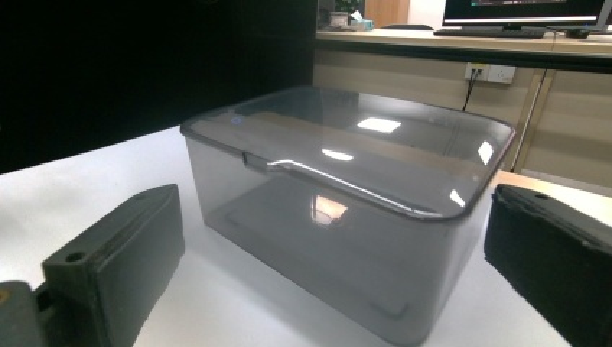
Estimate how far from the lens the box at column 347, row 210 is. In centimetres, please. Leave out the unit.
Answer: 17.7
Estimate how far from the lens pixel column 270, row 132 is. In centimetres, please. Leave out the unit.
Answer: 24.1
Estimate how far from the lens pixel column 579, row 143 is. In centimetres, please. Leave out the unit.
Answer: 116.9
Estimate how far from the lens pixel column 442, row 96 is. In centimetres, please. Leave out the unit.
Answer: 137.9
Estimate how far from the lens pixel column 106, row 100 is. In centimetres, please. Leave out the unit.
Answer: 104.0
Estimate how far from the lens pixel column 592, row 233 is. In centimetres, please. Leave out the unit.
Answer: 6.3
